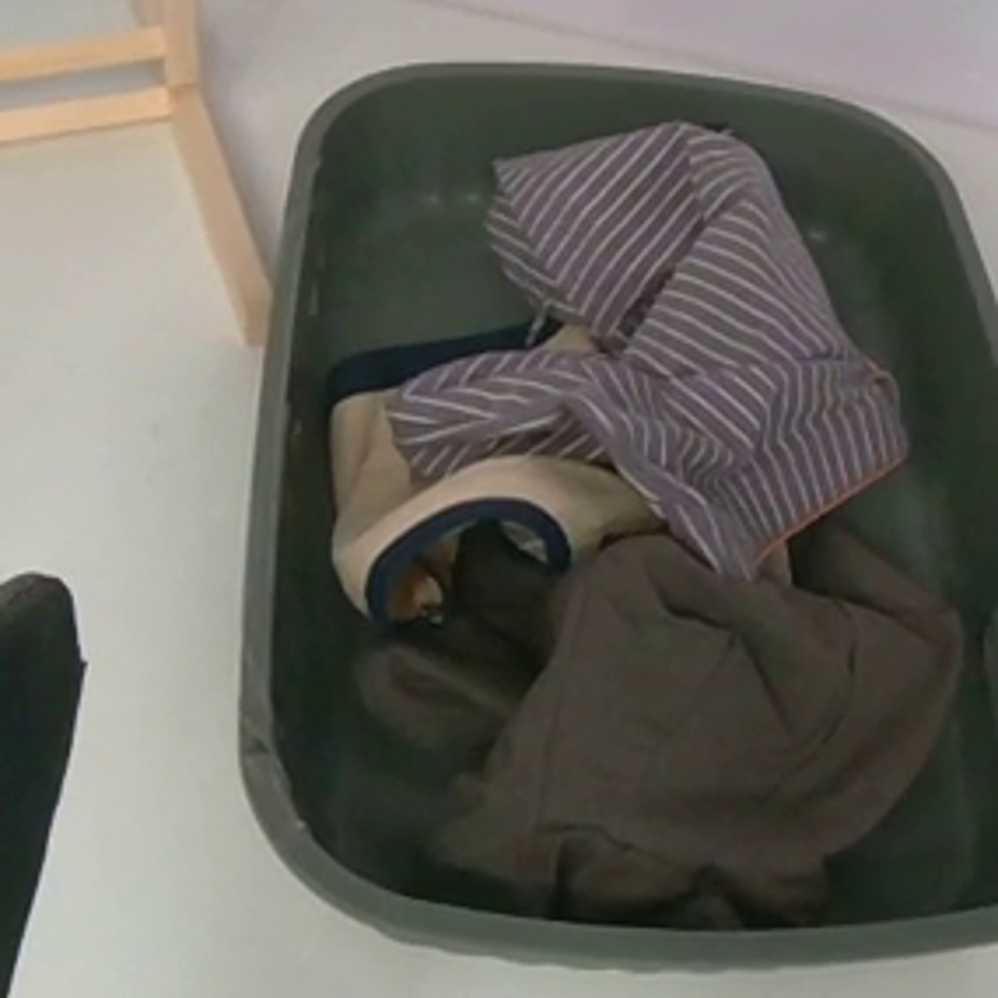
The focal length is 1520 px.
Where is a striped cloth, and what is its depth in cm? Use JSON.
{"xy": [730, 397], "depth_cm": 46.5}
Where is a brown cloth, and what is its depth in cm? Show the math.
Position in the image: (698, 709)
Opposite edges: (401, 732), (940, 726)
Size in pixels = √((940 - 401)² + (732 - 726)²) = 539 px
Physical size ≈ 15.9 cm
Depth = focal length × physical size / size in pixels = 1520 × 15.9 / 539 = 44.8 cm
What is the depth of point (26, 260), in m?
0.57
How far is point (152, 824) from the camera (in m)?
0.45
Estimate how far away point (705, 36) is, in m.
0.70
